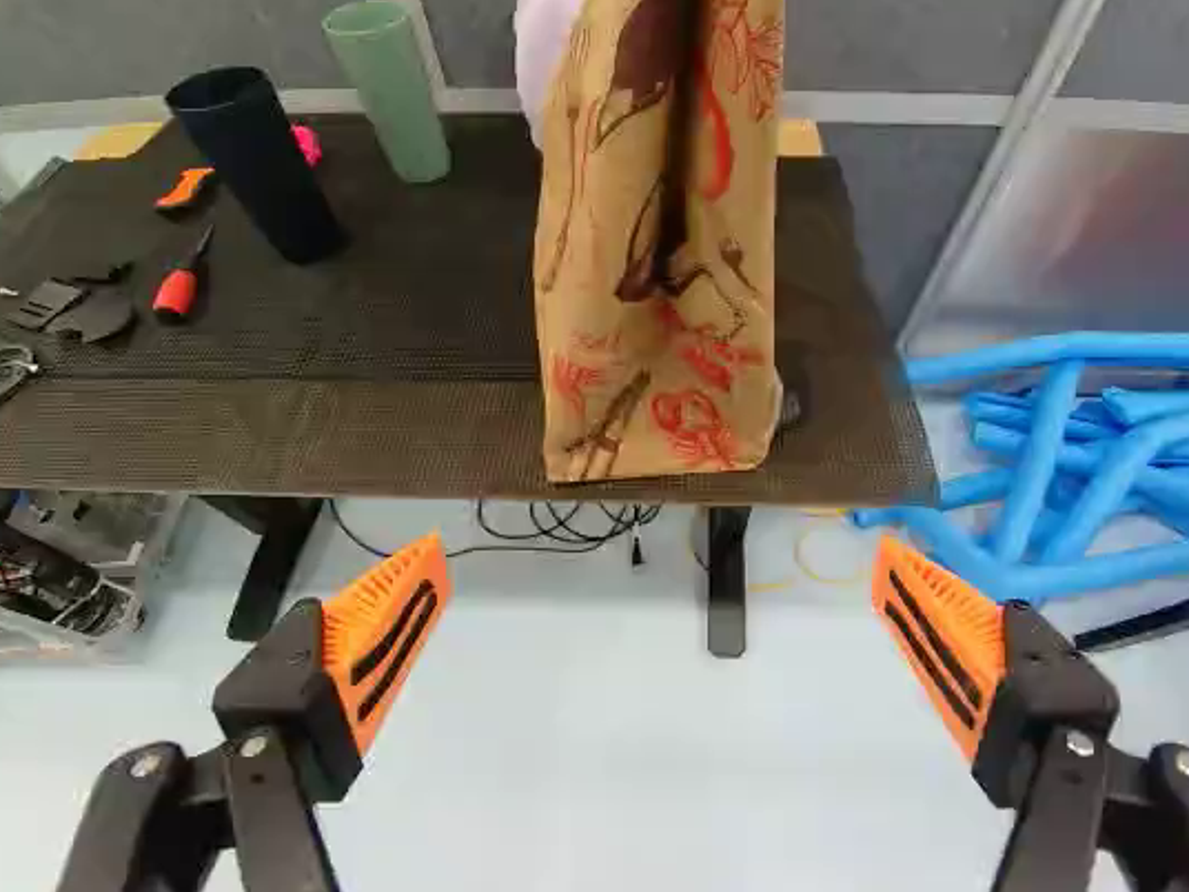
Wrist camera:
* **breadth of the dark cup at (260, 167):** 8.0 centimetres
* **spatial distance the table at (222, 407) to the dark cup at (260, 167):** 23.0 centimetres
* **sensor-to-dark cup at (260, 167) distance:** 49.0 centimetres
